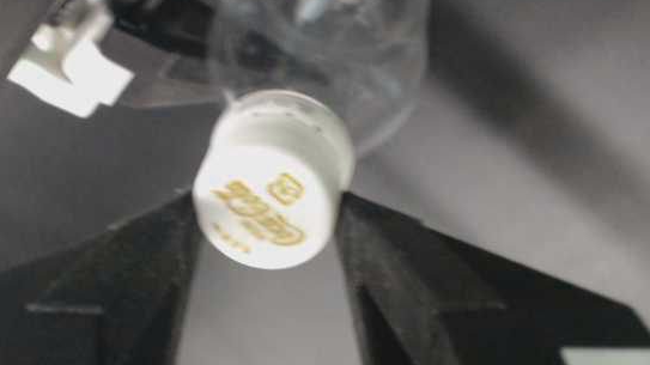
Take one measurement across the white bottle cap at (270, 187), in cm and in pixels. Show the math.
Physical size ~ 3.9 cm
Edges: (244, 264), (302, 95)
Apparent size = sqrt((302 - 244)**2 + (264 - 95)**2) = 179 px
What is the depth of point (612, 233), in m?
0.363
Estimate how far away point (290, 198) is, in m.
0.154
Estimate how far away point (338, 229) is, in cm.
16.0
